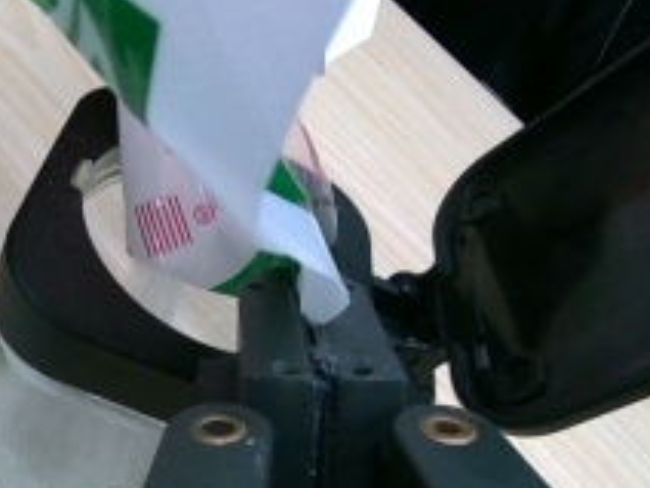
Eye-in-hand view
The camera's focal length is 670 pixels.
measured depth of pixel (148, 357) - 104 mm.
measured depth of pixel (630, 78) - 144 mm.
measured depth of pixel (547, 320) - 125 mm.
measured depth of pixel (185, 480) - 61 mm.
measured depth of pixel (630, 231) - 123 mm.
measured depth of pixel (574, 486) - 281 mm.
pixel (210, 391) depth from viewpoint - 82 mm.
